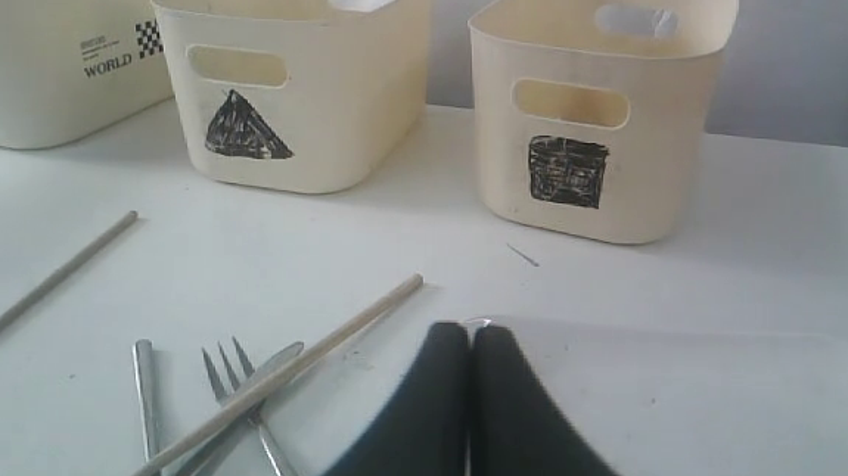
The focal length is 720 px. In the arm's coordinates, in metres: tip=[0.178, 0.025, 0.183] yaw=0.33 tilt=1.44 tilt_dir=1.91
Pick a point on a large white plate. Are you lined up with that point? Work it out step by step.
Large white plate: pixel (777, 444)
Spot straight below the gripper: below the image
Gap right in the image: about 0.140 m
Gap up in the image: about 0.151 m
Image right, in the arm's axes = (cos(yaw), sin(yaw)) = (cos(0.33), sin(0.33)) = (0.946, 0.324)
Image up, in the arm's axes = (-sin(yaw), cos(yaw)) = (-0.324, 0.946)
Move = gap right * image right + gap up * image up = 0.140 * (0.946, 0.324) + 0.151 * (-0.324, 0.946) = (0.084, 0.188) m
New position = tip + move = (0.178, 0.025) + (0.084, 0.188) = (0.262, 0.213) m
Length of the move = sqrt(0.084^2 + 0.188^2) = 0.206 m
Lined up (within 0.02 m)? 0.206 >= 0.02, so no
